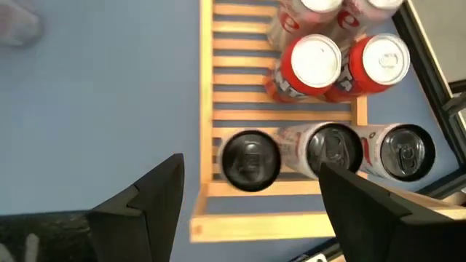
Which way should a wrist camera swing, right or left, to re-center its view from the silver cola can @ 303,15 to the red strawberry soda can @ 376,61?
right
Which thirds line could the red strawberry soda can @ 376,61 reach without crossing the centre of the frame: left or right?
right
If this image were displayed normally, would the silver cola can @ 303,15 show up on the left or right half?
right
